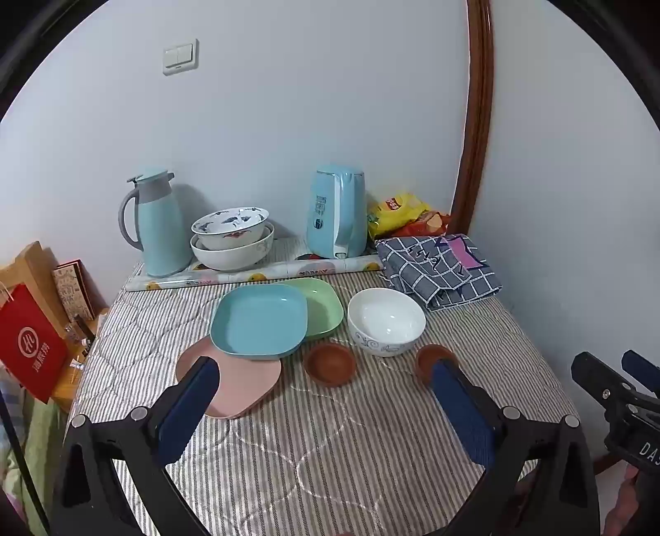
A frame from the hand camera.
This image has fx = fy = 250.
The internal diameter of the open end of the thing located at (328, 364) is 6 cm.
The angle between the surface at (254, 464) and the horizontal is 0°.
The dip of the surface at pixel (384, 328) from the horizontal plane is 30°.
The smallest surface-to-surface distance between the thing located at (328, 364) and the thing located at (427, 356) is 9 cm.
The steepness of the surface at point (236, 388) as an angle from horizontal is 6°.
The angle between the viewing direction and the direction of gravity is 56°.
